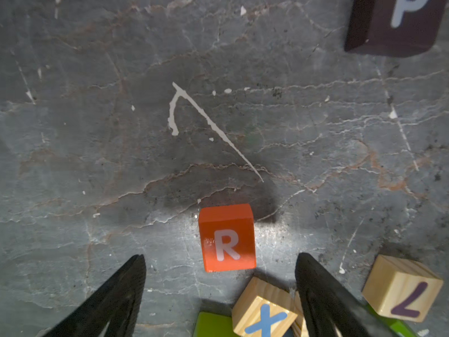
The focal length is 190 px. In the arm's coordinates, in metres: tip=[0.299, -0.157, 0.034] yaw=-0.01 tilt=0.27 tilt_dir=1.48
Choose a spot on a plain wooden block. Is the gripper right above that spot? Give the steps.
Plain wooden block: pixel (263, 309)
Spot straight below the gripper: (220, 257)
Offset right in the picture: about 0.024 m
Offset up in the picture: about -0.035 m
Picture right, in the arm's axes = (cos(yaw), sin(yaw)) = (cos(-0.01), sin(-0.01)) = (1.000, -0.010)
Picture up, in the arm's axes = (-sin(yaw), cos(yaw)) = (0.010, 1.000)
Move = offset right * picture right + offset up * picture up = 0.024 * (1.000, -0.010) + (-0.035) * (0.010, 1.000) = (0.024, -0.035) m
Goal = tip + move = (0.299, -0.157) + (0.024, -0.035) = (0.323, -0.192) m
Distance to move = sqrt(0.024^2 + (-0.035)^2) = 0.042 m
Lined up (within 0.02 m)? 0.042 >= 0.02, so no
